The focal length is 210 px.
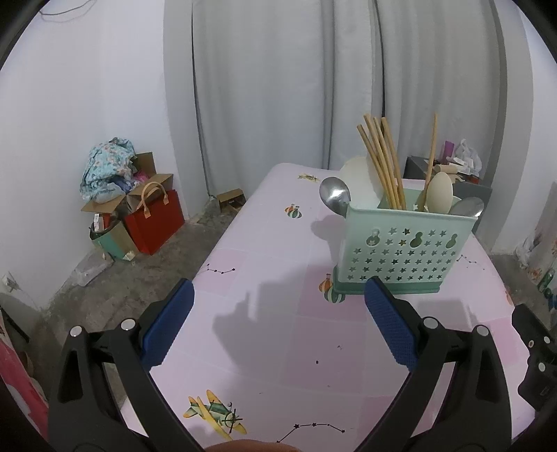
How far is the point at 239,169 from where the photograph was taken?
123.1 cm

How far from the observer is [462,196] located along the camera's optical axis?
2.801ft

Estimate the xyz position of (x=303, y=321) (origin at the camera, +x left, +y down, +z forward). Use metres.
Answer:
(-0.030, 0.126, 0.248)

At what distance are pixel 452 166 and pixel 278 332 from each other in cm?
124.9

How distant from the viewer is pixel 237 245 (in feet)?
1.219

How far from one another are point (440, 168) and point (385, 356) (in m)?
1.081

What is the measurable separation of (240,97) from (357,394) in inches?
47.03

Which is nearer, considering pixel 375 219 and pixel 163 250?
pixel 375 219

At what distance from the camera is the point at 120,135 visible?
982mm

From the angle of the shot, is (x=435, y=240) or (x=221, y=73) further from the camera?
(x=221, y=73)

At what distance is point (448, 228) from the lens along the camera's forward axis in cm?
19.6

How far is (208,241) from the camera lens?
3.681 feet

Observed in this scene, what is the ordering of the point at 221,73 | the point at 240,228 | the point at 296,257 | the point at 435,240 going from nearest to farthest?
the point at 435,240
the point at 296,257
the point at 240,228
the point at 221,73

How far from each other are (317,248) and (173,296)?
11.90 inches

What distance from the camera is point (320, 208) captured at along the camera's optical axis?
1.552ft

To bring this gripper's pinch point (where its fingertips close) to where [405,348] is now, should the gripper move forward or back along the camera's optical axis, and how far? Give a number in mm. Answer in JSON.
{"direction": "back", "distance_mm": 71}

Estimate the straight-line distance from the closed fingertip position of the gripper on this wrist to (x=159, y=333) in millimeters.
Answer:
80

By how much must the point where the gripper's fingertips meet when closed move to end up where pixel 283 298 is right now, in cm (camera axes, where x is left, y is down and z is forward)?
(-0.5, 7.1, 14.9)

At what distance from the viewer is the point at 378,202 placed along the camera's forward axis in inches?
9.89

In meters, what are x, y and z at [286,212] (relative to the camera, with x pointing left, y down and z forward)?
(-0.014, -0.020, 0.462)

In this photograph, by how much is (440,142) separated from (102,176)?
6.444 feet

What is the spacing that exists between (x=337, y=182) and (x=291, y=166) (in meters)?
0.458

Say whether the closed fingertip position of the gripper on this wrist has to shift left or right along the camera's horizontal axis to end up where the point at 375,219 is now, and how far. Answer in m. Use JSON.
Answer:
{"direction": "right", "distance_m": 0.100}

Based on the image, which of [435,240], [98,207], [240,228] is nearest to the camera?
[435,240]

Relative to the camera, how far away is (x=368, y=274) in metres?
0.257

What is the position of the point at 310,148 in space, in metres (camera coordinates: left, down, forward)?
(-0.157, -0.373, 1.044)

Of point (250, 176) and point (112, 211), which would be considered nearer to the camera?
point (112, 211)
